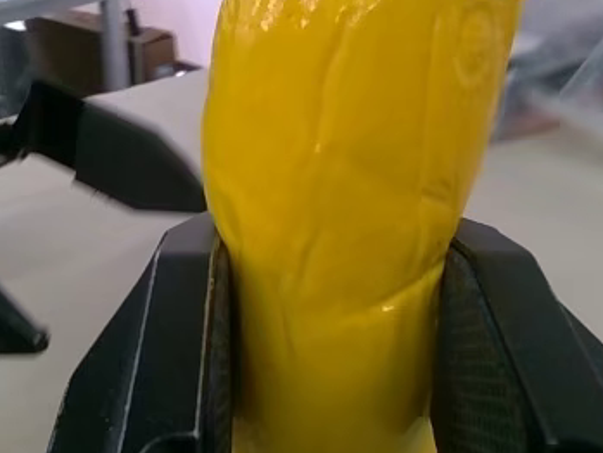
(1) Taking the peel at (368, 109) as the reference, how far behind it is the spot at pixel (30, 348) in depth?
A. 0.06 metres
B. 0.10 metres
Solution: A. 0.06 metres
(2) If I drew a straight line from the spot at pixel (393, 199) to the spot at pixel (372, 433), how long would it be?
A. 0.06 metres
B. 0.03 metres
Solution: B. 0.03 metres
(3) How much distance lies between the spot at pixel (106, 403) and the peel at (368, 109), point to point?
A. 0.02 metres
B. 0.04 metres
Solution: B. 0.04 metres
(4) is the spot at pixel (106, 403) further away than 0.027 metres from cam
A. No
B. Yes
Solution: B. Yes
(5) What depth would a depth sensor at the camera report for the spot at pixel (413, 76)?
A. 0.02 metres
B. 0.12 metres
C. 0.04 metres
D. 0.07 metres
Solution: D. 0.07 metres
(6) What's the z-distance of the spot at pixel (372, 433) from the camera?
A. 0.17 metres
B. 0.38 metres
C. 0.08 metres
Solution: C. 0.08 metres
